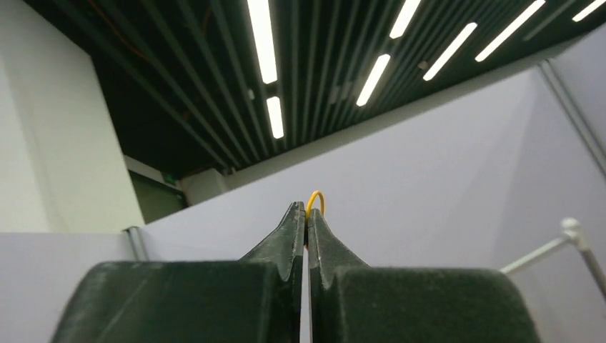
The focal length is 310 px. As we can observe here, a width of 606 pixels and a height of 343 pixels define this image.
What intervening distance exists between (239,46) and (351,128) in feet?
8.215

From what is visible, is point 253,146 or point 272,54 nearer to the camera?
point 272,54

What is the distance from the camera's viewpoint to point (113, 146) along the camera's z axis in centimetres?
142.2

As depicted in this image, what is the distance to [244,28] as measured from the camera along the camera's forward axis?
1.975 m

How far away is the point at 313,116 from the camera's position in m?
3.692

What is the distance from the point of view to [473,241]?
784 mm

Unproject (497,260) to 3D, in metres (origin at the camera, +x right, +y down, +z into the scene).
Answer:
(0.480, 0.219, 0.779)

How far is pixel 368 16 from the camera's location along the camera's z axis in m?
2.315

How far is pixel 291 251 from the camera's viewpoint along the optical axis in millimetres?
89

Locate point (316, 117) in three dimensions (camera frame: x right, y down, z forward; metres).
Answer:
(0.102, -0.692, 3.753)

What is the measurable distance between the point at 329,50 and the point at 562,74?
190.4 centimetres

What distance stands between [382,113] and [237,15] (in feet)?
9.590

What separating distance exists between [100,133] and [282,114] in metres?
2.130

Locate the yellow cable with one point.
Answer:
(314, 201)

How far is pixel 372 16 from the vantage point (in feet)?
7.731

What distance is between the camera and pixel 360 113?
4.099m

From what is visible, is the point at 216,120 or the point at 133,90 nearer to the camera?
the point at 133,90

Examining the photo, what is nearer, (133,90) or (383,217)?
(383,217)
